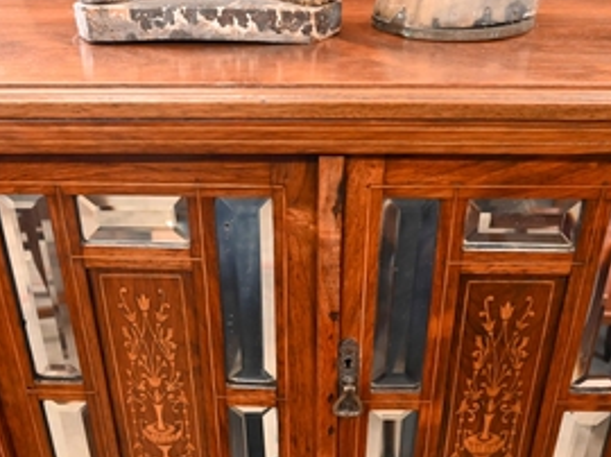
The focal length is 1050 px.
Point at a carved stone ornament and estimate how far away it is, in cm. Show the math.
Pixel: (207, 7)
Opposite edges: (73, 7), (338, 5)
Size in the image = sqrt((338 - 73)**2 + (7 - 5)**2) = 265 px
True size ~ 23.0 cm
Distance from the camera = focal length * true size / size in the image = 1050 * 23.0 / 265 = 91.1 cm
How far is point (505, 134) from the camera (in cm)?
83.7
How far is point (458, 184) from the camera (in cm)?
87.0
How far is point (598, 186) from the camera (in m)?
0.87
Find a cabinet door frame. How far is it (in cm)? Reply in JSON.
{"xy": [560, 365], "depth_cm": 95.0}
